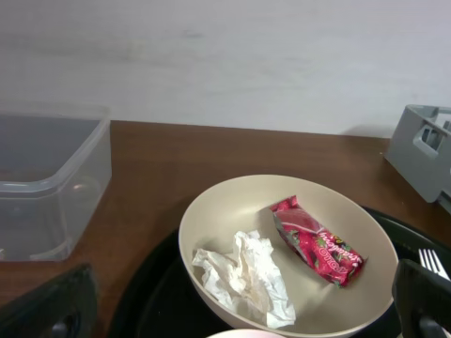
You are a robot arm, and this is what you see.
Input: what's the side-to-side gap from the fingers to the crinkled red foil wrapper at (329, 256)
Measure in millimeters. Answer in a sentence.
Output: The left-right offset of the crinkled red foil wrapper at (329, 256) with respect to the end effector is 79 mm to the right.
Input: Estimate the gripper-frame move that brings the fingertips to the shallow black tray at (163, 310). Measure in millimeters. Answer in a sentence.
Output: In the gripper's frame, the offset from the fingertips to the shallow black tray at (163, 310) is 72 mm to the left, 148 mm down and 108 mm forward.
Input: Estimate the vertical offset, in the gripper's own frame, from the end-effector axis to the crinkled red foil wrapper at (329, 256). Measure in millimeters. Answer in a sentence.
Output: The gripper's vertical error to the crinkled red foil wrapper at (329, 256), expressed in its own frame, is 134 mm down.
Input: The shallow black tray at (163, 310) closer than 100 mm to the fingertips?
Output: no
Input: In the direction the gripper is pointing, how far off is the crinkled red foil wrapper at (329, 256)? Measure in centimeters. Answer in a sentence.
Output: Counting only the direction the gripper points, the crinkled red foil wrapper at (329, 256) is ahead of the jaw tips by 16 cm.
